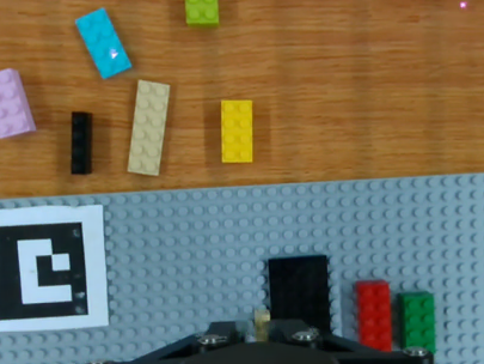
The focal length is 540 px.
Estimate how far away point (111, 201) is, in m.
0.286
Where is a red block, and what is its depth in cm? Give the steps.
Location: (373, 315)
Endpoints: (357, 317), (391, 315)
Size in pixels = √((391 − 357)² + (317 − 315)²) = 34 px
Real size ≈ 1.8 cm
Distance = focal length × real size / size in pixels = 540 × 1.8 / 34 = 28.6 cm
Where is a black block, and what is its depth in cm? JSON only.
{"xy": [300, 293], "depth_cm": 28.8}
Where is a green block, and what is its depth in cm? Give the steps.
Location: (418, 320)
Endpoints: (400, 323), (433, 322)
Size in pixels = √((433 − 400)² + (323 − 322)²) = 33 px
Real size ≈ 1.7 cm
Distance = focal length × real size / size in pixels = 540 × 1.7 / 33 = 27.8 cm
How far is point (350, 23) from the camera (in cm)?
28.6
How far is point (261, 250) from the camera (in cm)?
29.1
